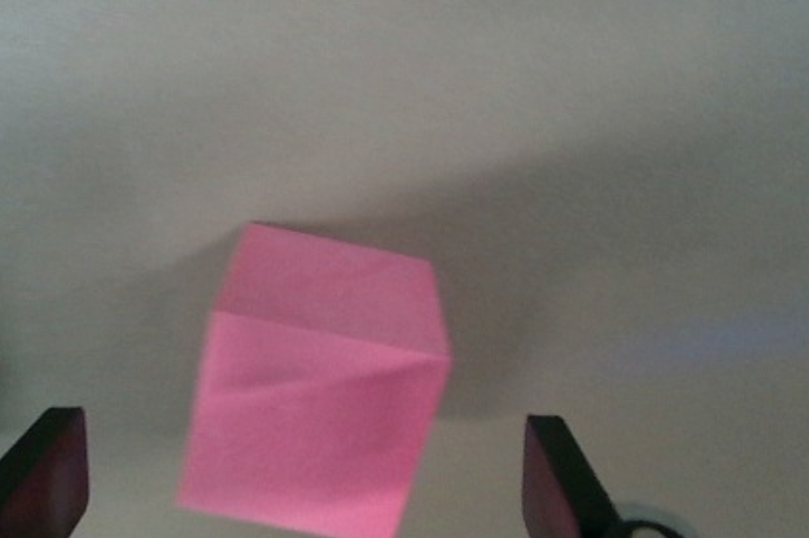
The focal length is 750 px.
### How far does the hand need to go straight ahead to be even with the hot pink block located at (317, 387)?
~2.2 cm.

